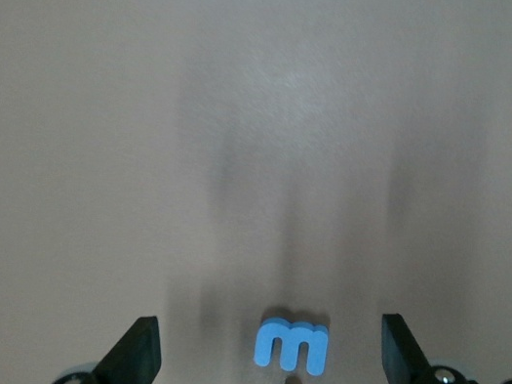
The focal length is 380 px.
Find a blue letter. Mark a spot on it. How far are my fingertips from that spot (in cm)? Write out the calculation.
Where the fingertips would meet: at (272, 320), depth: about 16.4 cm
Blue letter: at (293, 333), depth: about 19.4 cm
Forward = object depth - fingertip depth = 19.4 - 16.4 = 3.0 cm
Right of the fingertips: about 0.9 cm
Down from the fingertips: about 1.7 cm
Straight-line distance = sqrt(forward^2 + right^2 + down^2) = sqrt(3.0^2 + 0.9^2 + 1.7^2) = 3.6 cm
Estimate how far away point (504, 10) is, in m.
0.188
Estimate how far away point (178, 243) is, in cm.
20.2
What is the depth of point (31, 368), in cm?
20.9
